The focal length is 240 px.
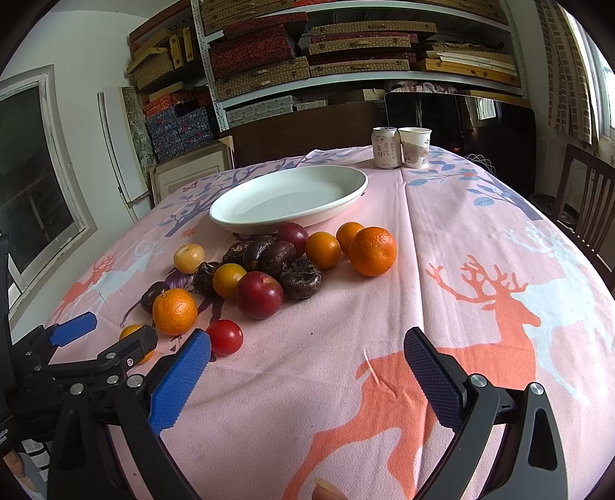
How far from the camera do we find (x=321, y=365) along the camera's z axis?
5.93 inches

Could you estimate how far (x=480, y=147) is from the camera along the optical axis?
0.958 metres

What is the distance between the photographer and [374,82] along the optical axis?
1.118 m

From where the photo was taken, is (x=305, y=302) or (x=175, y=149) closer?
(x=305, y=302)

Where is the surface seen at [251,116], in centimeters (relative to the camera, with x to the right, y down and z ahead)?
(-32.2, -77.5, 121.5)

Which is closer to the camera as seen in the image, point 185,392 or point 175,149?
point 185,392

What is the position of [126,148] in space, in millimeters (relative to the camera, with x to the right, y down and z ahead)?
(-1175, -683, 1146)

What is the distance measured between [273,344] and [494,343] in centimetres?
17.3

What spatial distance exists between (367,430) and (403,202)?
0.310 metres

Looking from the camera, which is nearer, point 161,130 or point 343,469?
point 343,469

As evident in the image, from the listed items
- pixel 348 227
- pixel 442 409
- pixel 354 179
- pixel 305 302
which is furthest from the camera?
pixel 354 179

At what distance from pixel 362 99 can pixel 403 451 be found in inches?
54.42

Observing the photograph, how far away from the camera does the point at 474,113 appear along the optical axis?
0.881 meters

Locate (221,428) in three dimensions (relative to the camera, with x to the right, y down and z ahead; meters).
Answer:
(-0.055, 0.112, 0.115)

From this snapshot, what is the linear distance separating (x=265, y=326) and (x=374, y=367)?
9.8cm

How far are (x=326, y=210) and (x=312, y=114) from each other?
1.084 metres

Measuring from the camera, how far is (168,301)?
0.188 metres

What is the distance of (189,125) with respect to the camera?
1286 mm

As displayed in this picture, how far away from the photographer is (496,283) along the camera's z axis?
17.1 centimetres

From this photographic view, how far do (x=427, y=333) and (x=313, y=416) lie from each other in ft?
0.324

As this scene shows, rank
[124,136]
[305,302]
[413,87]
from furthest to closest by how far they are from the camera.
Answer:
[124,136] → [413,87] → [305,302]

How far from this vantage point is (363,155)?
0.602 m

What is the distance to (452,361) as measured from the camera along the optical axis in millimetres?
73
